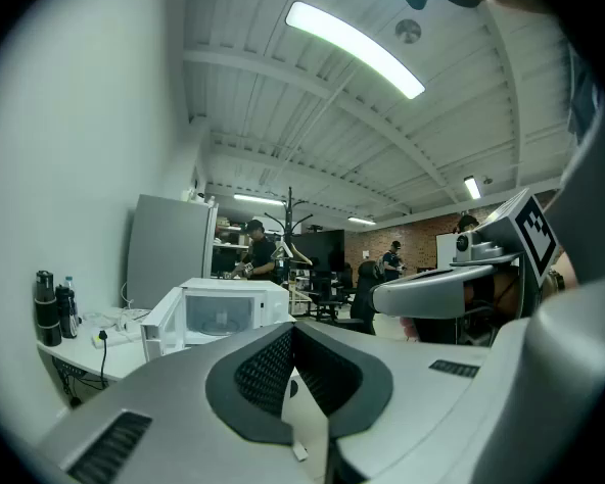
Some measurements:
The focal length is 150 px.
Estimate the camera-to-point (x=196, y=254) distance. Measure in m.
0.88
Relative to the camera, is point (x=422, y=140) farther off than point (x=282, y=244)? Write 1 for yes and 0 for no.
1
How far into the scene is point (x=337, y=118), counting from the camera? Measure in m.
1.66
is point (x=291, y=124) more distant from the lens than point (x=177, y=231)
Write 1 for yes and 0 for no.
1
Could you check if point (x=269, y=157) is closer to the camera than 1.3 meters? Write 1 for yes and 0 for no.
0
